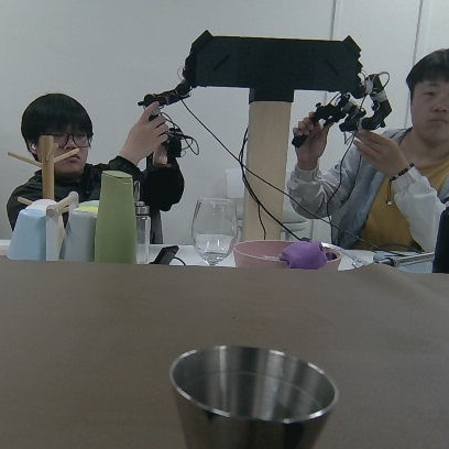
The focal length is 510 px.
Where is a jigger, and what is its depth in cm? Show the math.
Location: (253, 430)
Opposite edges: (184, 436), (319, 436)
Span in pixels = 319 - 184 = 135 px
Real span ≈ 3.7 cm
Depth = focal length × real span / span in pixels = 510 × 3.7 / 135 = 14.0 cm
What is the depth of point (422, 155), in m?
1.59
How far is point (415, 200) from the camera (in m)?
1.38
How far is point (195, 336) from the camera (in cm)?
49.5
